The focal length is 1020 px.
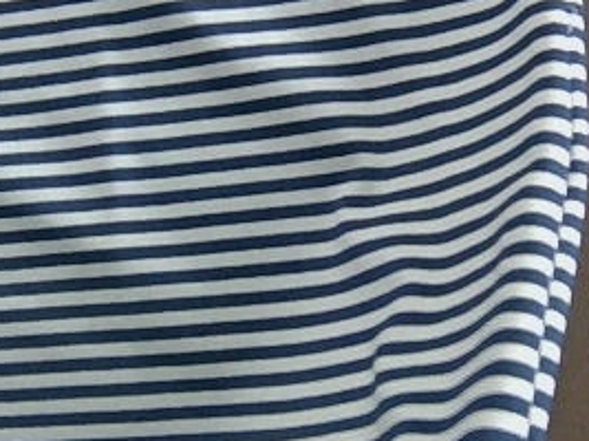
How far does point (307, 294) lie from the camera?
227 mm

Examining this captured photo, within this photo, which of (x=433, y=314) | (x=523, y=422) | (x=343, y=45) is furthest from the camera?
(x=343, y=45)

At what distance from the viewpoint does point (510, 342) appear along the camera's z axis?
19.3 cm

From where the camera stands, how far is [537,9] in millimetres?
219

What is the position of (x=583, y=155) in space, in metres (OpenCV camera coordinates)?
(0.062, -0.014, 0.217)

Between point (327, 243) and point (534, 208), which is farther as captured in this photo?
point (327, 243)

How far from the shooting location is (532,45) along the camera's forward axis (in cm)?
21.7

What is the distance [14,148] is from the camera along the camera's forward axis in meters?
0.248

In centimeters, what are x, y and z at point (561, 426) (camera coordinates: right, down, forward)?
(5.8, 4.5, 21.6)

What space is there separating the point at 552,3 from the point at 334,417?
0.100 meters

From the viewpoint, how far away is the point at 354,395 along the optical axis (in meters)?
0.217

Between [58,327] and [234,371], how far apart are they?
0.044 m

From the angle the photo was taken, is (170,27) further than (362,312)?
Yes

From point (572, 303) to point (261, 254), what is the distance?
7.0cm

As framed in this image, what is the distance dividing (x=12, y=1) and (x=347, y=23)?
0.084 meters

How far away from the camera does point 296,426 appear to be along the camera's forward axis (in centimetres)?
22.1

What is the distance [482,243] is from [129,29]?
10.0cm

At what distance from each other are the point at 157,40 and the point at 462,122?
75mm

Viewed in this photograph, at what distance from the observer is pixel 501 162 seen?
0.214m

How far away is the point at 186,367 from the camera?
231 mm

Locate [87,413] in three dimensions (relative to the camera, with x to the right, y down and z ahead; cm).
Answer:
(-4.7, 4.4, 23.4)

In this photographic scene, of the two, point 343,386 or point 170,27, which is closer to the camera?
point 343,386

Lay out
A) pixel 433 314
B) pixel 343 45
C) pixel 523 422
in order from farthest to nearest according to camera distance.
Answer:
1. pixel 343 45
2. pixel 433 314
3. pixel 523 422
